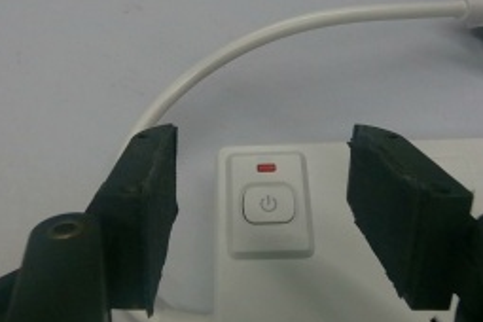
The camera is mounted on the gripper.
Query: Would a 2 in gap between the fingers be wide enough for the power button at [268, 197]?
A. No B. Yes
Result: B
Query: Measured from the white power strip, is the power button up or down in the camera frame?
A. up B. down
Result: A
